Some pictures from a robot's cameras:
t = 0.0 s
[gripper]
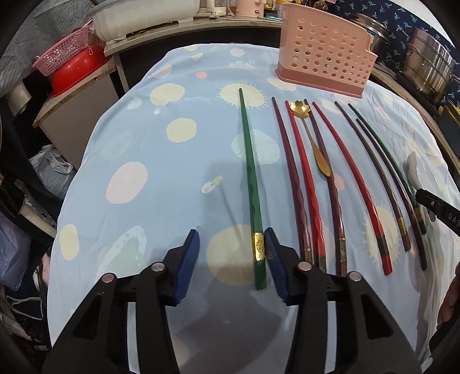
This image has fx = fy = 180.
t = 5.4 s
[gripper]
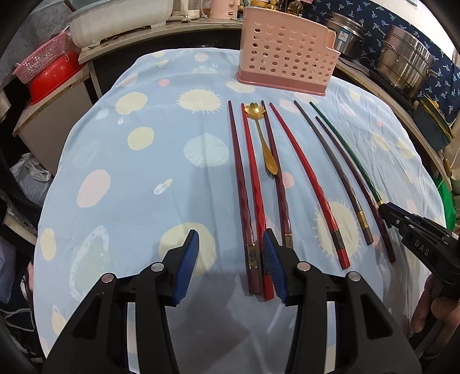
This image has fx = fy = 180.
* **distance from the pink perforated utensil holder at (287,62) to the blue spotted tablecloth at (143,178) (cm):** 28.8
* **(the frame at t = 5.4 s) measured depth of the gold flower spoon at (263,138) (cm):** 20.5
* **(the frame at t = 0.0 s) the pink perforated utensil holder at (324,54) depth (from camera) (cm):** 19.8
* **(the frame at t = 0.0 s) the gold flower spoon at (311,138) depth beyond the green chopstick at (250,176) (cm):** 3.1
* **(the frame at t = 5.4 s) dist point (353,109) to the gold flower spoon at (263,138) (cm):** 27.2
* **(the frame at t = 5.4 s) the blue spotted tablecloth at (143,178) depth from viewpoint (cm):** 15.7
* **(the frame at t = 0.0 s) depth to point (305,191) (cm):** 14.8
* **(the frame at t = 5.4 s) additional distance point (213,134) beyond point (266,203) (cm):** 3.8
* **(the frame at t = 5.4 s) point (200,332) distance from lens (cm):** 9.6
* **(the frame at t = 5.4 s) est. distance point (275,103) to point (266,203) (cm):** 17.6
